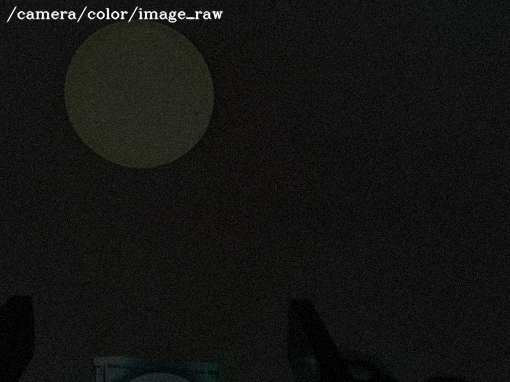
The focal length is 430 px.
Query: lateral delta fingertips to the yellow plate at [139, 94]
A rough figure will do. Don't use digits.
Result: left by fifty-five millimetres
